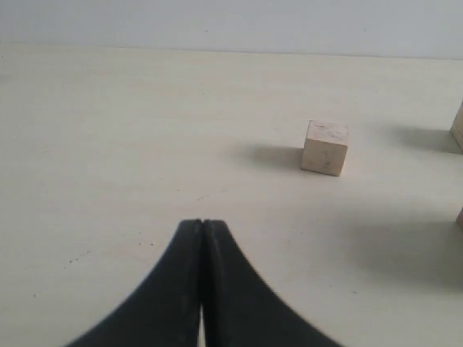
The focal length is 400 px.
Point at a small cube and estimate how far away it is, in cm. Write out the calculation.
Location: (325, 147)
Opposite edges: (320, 172), (330, 123)
Size in pixels = √((330 − 320)² + (172 − 123)²) = 50 px
Real size ≈ 5.2 cm
Depth = focal length × real size ÷ size in pixels = 400 × 5.2 ÷ 50 = 41.6 cm
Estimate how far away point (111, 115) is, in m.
0.498
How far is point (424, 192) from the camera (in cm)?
39.4
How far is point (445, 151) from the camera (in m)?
0.449
